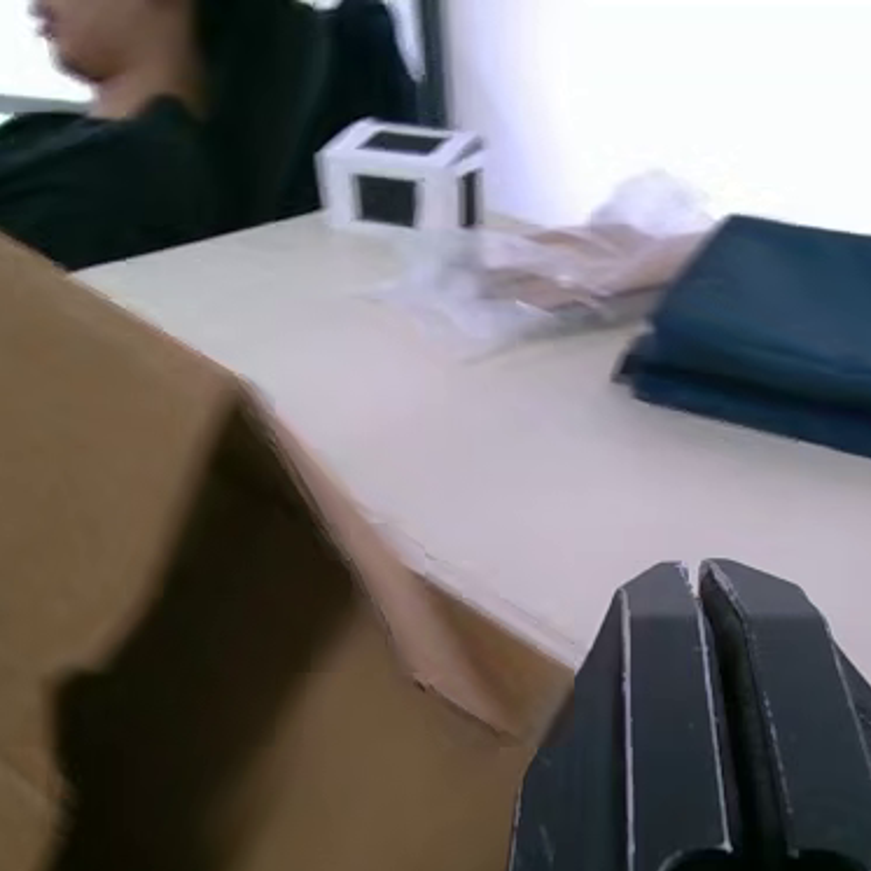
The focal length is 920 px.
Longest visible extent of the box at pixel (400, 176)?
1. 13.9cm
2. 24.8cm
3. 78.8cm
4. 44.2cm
1
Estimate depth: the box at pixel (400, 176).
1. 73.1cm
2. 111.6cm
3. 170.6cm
1
